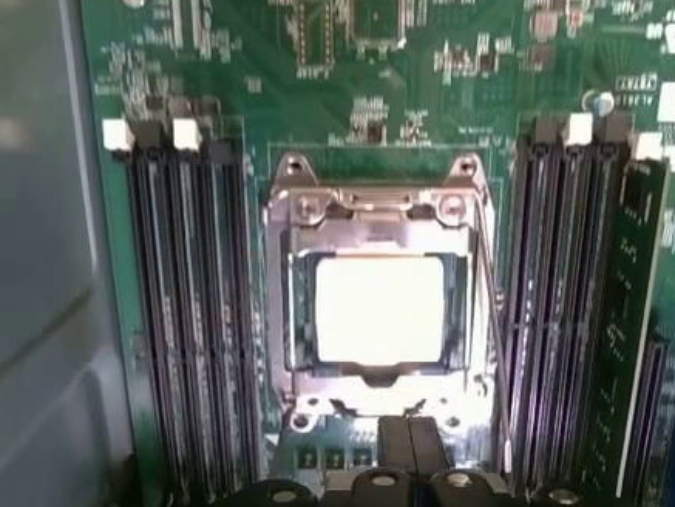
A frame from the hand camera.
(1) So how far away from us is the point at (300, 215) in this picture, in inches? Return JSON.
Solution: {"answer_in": 7.7}
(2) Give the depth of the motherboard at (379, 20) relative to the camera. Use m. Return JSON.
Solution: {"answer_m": 0.184}
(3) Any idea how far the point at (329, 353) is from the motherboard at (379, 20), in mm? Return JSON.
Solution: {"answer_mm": 110}
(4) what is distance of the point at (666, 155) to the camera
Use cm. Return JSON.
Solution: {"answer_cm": 19.3}
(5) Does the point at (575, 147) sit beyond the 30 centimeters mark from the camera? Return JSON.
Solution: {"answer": false}
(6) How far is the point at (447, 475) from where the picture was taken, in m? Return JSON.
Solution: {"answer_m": 0.110}
